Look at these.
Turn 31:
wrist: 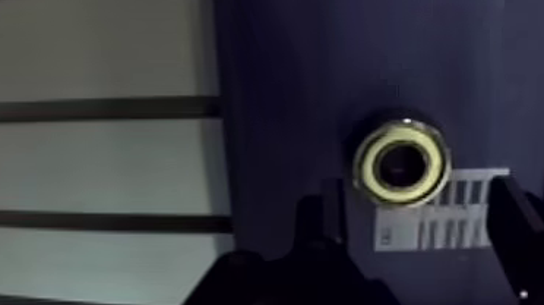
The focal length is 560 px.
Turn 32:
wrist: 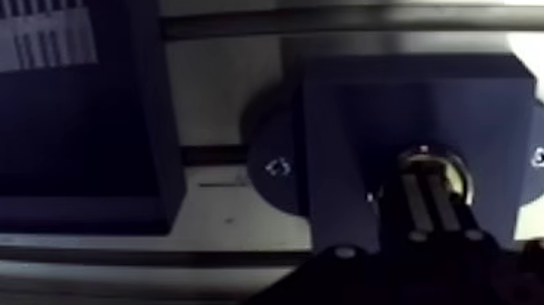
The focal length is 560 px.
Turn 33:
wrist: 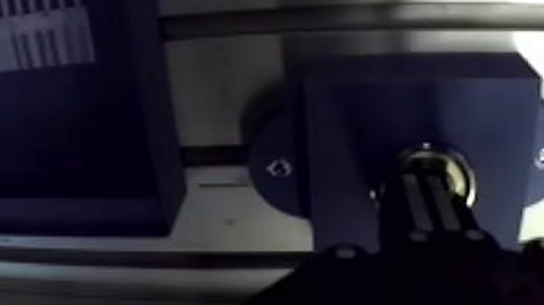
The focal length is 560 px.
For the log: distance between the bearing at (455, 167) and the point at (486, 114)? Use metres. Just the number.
0.019
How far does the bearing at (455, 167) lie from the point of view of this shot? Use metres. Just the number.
0.169
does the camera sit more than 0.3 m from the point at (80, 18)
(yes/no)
no
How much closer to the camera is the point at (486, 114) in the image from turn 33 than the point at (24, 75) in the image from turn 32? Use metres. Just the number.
0.031
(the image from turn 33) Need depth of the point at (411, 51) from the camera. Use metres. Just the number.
0.181
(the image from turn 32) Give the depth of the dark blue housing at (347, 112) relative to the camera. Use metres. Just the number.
0.171
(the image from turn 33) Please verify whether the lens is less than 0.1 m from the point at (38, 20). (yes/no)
no
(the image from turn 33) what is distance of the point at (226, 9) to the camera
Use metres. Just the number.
0.182
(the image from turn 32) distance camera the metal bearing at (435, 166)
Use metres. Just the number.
0.172
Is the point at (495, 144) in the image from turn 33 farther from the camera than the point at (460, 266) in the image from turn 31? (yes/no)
no
